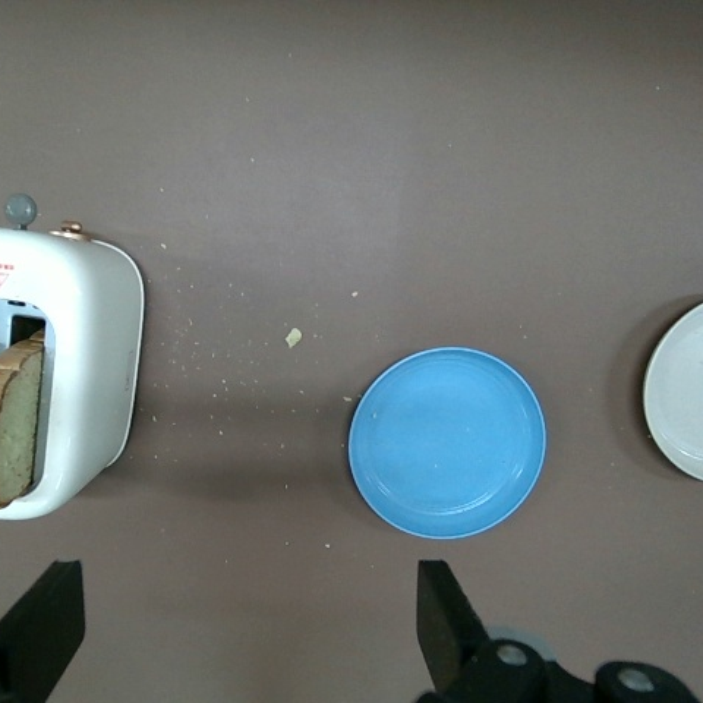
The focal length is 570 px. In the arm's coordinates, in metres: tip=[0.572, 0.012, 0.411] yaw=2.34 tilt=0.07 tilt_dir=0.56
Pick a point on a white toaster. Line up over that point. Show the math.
White toaster: pixel (85, 337)
Spot straight below the gripper: (283, 355)
Gap right in the picture ≈ -0.144 m
Gap up in the picture ≈ 0.040 m
Picture right, in the arm's axes = (cos(yaw), sin(yaw)) = (cos(2.34), sin(2.34)) = (-0.696, 0.718)
Picture up, in the arm's axes = (-sin(yaw), cos(yaw)) = (-0.718, -0.696)
Move = gap right × picture right + gap up × picture up = -0.144 × (-0.696, 0.718) + 0.040 × (-0.718, -0.696) = (0.072, -0.131) m
New position = tip + move = (0.572, 0.012) + (0.072, -0.131) = (0.644, -0.119) m
Length of the move = √(0.072² + (-0.131)²) = 0.149 m
Already lined up (within 0.02 m)? 0.149 ≥ 0.02, so no
